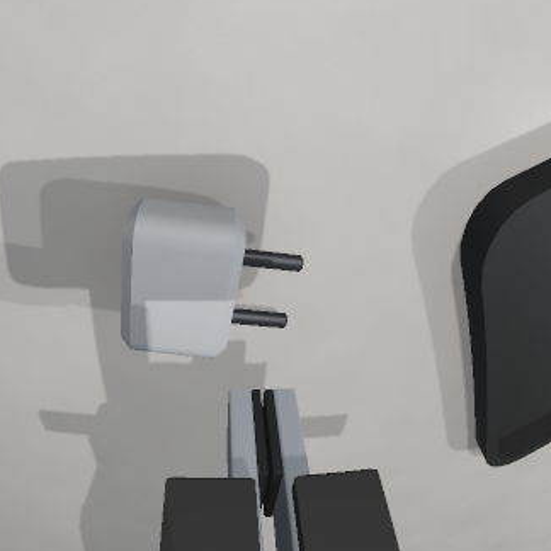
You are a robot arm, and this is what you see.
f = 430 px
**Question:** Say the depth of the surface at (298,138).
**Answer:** About 10.4 cm.

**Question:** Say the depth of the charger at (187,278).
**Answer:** About 9.8 cm.

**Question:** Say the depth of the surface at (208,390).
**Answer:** About 14.8 cm.

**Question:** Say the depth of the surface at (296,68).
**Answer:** About 9.4 cm.

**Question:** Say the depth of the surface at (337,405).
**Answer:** About 16.1 cm.

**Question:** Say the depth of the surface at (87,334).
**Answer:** About 12.9 cm.

